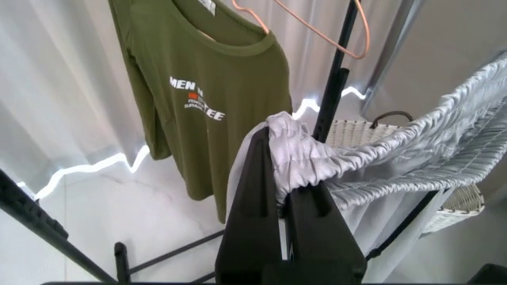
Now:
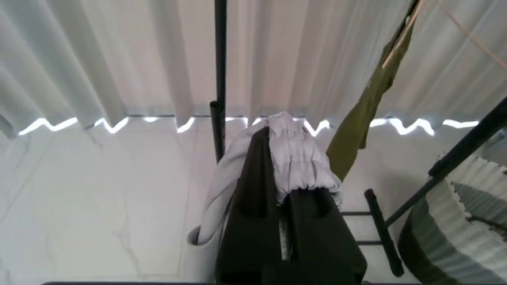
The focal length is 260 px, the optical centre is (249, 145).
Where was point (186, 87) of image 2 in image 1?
[29, 141]
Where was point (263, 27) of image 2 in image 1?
[94, 47]
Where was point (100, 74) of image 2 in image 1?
out of view
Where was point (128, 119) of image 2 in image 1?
out of view
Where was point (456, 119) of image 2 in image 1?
hidden
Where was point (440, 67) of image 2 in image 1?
[299, 47]
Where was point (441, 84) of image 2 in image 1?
[307, 62]
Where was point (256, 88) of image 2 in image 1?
[120, 117]
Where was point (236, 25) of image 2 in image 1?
[58, 52]
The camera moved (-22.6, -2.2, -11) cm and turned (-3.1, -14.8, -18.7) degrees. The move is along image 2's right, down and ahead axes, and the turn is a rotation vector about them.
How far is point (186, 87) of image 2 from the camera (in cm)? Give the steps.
Same point in image 1: (29, 141)
Lens distortion: small
Without the rotation = (29, 141) rotated by (3.1, 14.8, 18.7) degrees = (136, 78)
Shift in x = 136 - 186 = -50 px
Pixels from centre = 136 - 249 = -113 px
Depth = (focal length × move right - pixels from centre × move ahead) / shift = (260 × (-22.6) - (-113) × (-11)) / (-50) = (-5876 - 1243) / (-50) = -7119 / (-50) = 142.4 cm
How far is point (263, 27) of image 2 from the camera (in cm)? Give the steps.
Same point in image 1: (94, 47)
Lens distortion: small
Without the rotation = (94, 47) rotated by (3.1, 14.8, 18.7) degrees = (208, 9)
Shift in x = 208 - 263 = -55 px
Pixels from centre = 208 - 249 = -41 px
Depth = (focal length × move right - pixels from centre × move ahead) / shift = (260 × (-22.6) - (-41) × (-11)) / (-55) = (-5876 - 451) / (-55) = -6327 / (-55) = 115.0 cm
